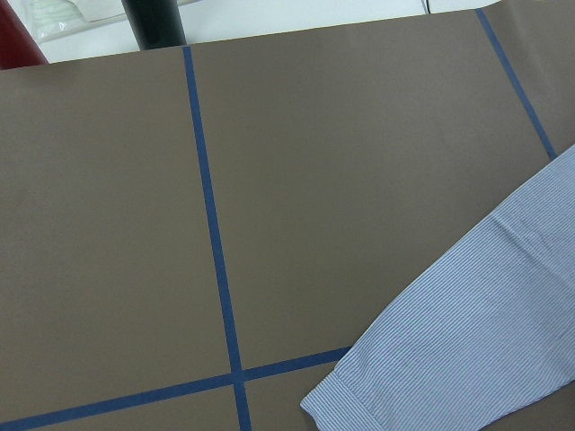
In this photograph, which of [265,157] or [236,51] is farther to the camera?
[236,51]

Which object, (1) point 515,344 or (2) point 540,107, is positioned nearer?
(1) point 515,344

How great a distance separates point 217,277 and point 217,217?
0.065m

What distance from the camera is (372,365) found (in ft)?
1.268

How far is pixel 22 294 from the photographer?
0.399 metres

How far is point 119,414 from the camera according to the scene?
365 millimetres

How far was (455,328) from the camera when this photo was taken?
15.94 inches

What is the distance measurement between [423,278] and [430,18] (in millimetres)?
361

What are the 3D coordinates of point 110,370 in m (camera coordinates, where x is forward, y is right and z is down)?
(0.378, -0.161, 0.138)

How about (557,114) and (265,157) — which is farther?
(557,114)

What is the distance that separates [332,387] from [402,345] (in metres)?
0.078

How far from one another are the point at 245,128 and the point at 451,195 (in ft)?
0.796

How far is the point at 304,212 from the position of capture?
1.462 ft

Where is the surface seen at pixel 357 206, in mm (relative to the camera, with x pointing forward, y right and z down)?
(451, 75, -13)

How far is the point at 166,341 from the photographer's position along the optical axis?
0.390 m

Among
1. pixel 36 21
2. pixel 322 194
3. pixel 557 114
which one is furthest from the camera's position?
pixel 36 21

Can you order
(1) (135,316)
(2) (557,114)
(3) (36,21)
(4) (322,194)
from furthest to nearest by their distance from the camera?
(3) (36,21)
(2) (557,114)
(4) (322,194)
(1) (135,316)

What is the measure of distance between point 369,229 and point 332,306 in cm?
9.2

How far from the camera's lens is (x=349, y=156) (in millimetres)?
474

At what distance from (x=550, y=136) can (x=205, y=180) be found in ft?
1.345

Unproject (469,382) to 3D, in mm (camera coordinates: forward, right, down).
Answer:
(386, 168, 152)

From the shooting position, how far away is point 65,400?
0.367 metres

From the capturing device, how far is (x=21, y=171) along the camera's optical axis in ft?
1.468
